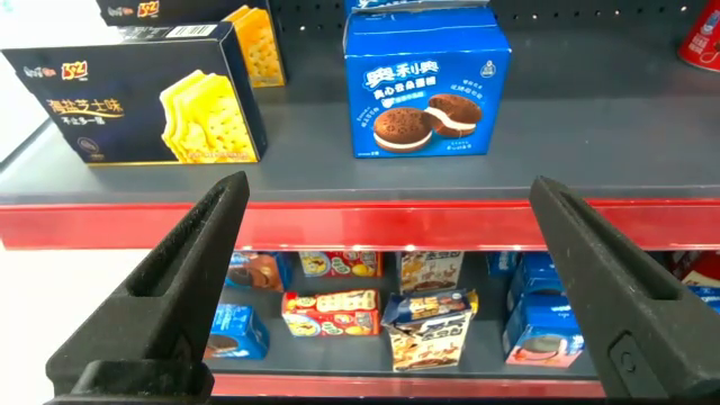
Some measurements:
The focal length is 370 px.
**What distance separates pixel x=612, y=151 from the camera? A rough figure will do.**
About 29 cm.

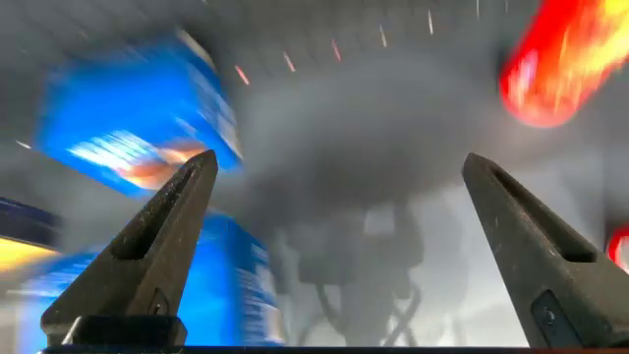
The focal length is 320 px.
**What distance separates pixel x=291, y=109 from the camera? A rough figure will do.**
About 31 cm.

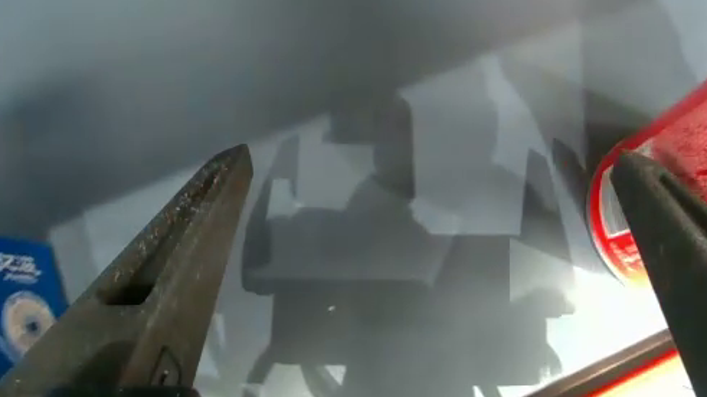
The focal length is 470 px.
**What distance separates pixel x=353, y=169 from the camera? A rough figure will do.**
About 17 cm.

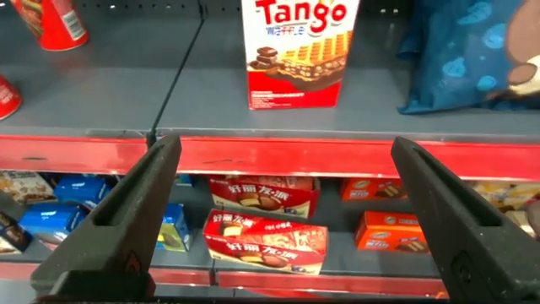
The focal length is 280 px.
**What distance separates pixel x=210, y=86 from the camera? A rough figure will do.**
About 36 cm.

